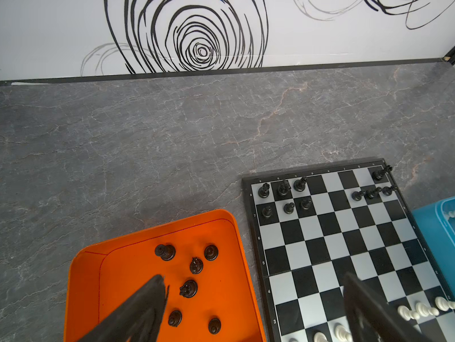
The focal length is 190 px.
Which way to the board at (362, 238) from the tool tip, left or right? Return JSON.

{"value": "right"}

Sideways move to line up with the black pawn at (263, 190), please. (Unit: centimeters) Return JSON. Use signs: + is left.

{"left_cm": -1.6}

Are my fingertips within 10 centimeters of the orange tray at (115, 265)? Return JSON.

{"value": false}

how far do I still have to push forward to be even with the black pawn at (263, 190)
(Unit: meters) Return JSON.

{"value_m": 0.189}

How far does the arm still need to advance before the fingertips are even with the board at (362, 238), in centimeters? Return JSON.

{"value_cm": 16.3}

